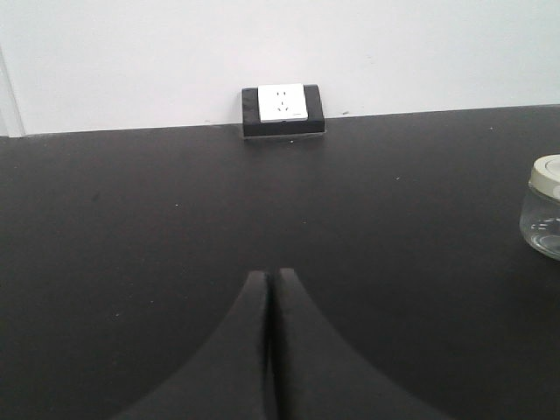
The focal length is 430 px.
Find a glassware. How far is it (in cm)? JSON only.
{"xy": [546, 206], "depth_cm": 38.2}
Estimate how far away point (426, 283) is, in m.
0.38
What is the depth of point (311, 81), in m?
0.82
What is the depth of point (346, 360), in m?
0.07
